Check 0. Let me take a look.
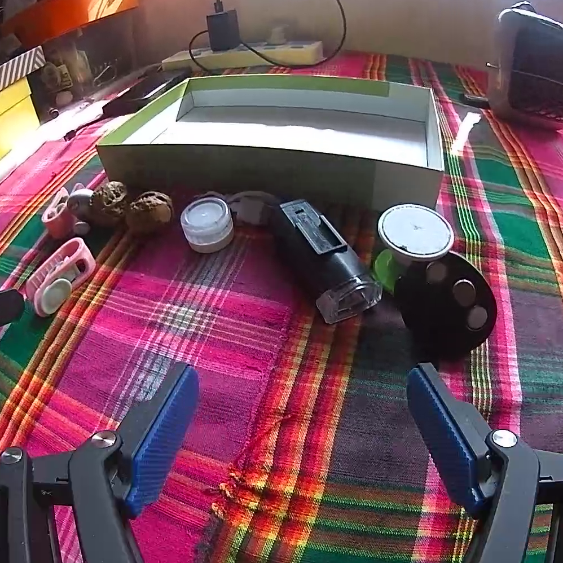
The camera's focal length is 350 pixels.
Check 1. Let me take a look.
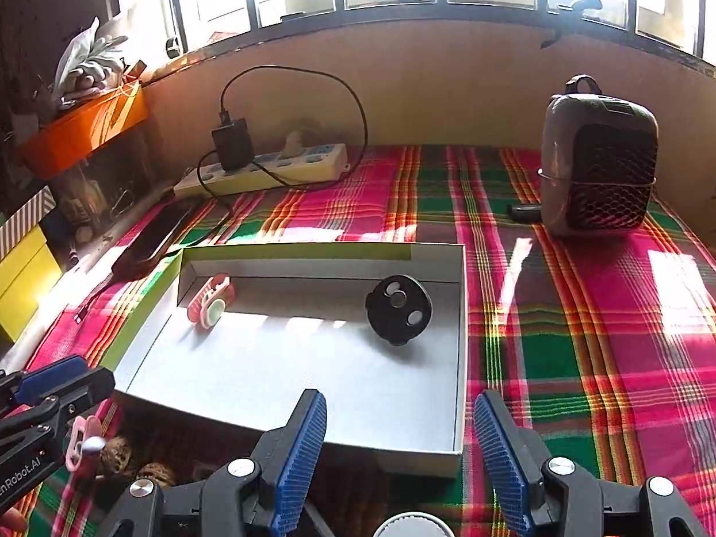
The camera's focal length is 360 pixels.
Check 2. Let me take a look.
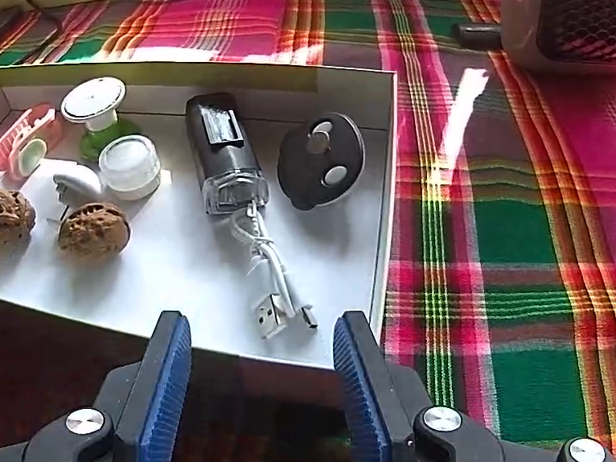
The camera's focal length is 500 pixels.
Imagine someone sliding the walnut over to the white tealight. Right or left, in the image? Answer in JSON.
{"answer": "right"}

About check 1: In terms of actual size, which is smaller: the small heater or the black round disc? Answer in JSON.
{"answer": "black round disc"}

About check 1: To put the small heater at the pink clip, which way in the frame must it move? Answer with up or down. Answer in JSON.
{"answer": "down"}

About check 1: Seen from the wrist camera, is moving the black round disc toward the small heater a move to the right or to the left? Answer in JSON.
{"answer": "right"}

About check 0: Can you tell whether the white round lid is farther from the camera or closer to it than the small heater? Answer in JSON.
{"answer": "closer"}

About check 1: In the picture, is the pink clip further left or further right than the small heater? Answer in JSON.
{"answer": "left"}

